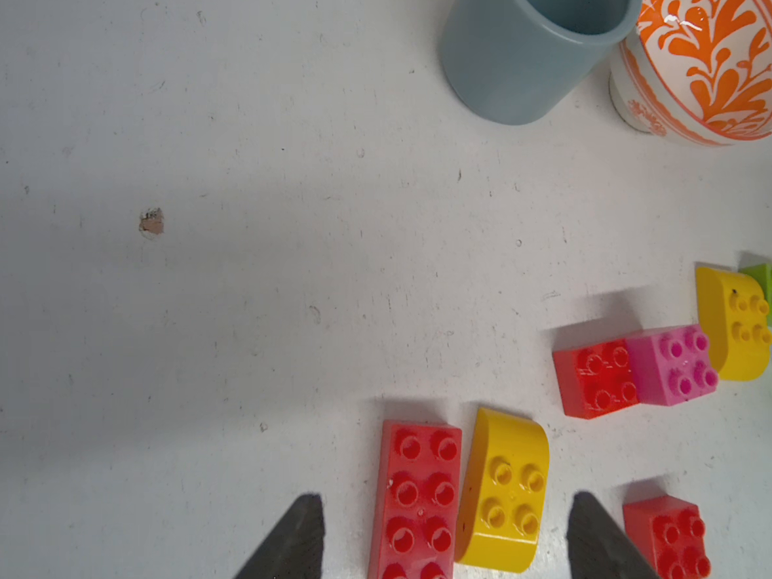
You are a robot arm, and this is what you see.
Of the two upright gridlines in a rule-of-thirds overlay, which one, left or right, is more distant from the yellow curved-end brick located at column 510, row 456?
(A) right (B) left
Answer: B
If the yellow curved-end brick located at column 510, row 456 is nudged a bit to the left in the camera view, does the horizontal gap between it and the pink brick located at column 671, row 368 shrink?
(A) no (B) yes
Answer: A
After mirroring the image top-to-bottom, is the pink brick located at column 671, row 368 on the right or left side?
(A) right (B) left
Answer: A
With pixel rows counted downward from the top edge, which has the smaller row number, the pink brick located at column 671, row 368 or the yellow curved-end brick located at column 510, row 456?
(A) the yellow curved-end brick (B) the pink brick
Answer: B
